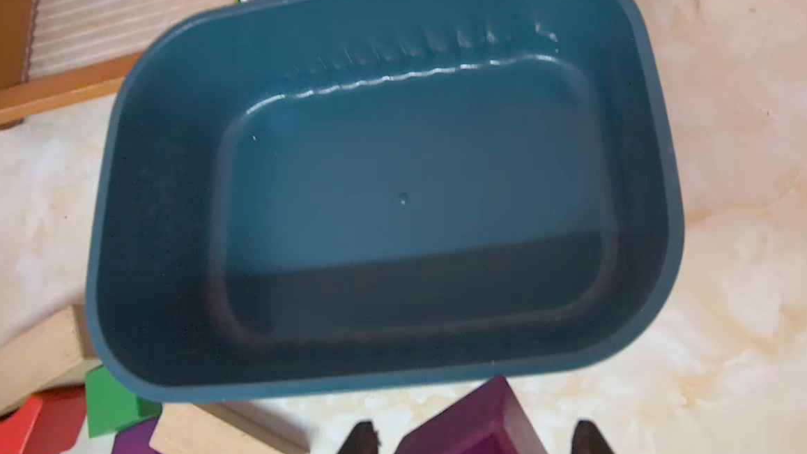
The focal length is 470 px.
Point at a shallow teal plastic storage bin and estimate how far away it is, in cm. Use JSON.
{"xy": [663, 185], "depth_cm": 17.1}
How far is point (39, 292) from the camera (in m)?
0.280
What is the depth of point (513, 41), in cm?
25.3
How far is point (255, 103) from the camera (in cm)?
27.6
